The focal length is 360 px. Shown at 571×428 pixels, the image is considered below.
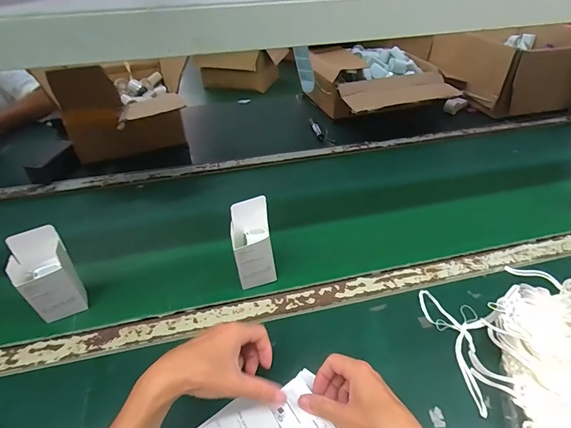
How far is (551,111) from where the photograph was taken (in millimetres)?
1019

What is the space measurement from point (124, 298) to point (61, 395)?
6.89 inches

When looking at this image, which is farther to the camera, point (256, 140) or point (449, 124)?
point (256, 140)

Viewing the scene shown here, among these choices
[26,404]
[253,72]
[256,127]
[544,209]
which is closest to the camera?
[26,404]

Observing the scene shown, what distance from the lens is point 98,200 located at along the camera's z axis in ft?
2.533

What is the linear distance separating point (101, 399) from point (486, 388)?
0.518 metres

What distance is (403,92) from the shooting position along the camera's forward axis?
38.66 inches

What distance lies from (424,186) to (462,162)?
13.6 centimetres

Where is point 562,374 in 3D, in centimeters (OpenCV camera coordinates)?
(33.8, 19.6, 43.3)

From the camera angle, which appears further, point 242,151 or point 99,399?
point 242,151

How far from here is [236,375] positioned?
1.268 feet

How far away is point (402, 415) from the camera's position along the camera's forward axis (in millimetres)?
368

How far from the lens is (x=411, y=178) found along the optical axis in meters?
0.887

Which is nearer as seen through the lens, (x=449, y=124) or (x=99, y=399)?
(x=99, y=399)

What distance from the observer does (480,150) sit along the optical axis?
3.057ft

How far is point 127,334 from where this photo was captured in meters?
0.540

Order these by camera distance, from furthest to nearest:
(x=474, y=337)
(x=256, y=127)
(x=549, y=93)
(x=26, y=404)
(x=256, y=127) > (x=549, y=93) > (x=474, y=337) > (x=26, y=404)

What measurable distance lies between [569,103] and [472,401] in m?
0.964

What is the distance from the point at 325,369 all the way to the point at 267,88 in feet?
8.721

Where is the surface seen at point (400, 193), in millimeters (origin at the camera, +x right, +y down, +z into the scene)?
(278, -49, 862)

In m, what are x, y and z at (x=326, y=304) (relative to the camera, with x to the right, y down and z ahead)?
(0.067, 0.149, 0.586)

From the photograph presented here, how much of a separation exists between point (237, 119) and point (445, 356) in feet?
3.045

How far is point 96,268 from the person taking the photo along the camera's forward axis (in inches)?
25.15
